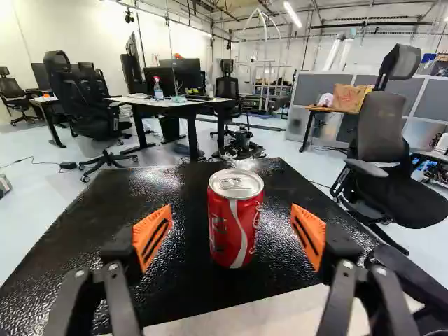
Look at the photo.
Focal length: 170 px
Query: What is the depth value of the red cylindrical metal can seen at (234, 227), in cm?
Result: 15.7 centimetres
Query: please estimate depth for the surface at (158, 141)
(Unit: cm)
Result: 309.1 centimetres
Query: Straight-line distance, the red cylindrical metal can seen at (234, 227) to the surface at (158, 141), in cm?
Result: 329.0 centimetres
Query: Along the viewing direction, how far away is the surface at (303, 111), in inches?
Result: 120.7 inches
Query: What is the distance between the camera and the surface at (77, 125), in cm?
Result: 158.0 centimetres
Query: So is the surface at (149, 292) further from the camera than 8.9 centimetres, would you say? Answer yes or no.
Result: Yes
